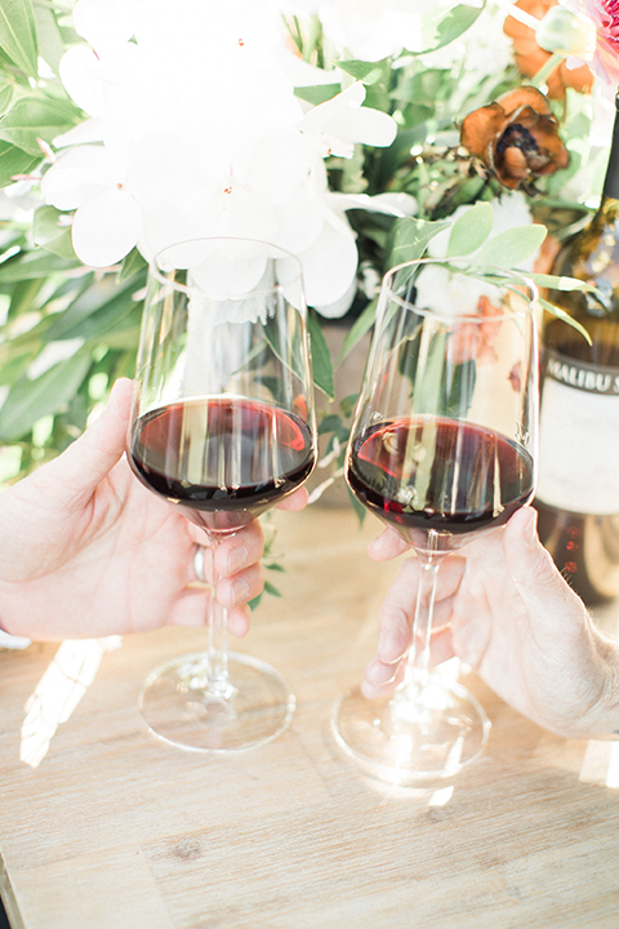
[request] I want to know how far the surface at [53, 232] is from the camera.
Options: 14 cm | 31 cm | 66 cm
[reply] 66 cm
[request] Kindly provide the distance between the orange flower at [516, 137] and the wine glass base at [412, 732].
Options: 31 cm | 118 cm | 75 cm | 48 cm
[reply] 31 cm
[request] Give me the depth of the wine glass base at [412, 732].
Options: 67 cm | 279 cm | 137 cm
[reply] 67 cm
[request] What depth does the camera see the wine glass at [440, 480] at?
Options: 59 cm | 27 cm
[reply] 59 cm
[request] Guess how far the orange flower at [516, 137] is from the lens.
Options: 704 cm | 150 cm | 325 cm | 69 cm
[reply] 69 cm
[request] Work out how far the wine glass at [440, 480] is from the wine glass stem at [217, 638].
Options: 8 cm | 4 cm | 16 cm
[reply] 16 cm
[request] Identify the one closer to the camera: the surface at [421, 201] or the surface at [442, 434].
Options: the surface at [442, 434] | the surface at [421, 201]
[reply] the surface at [442, 434]
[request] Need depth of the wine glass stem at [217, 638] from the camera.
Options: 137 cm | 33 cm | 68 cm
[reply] 68 cm
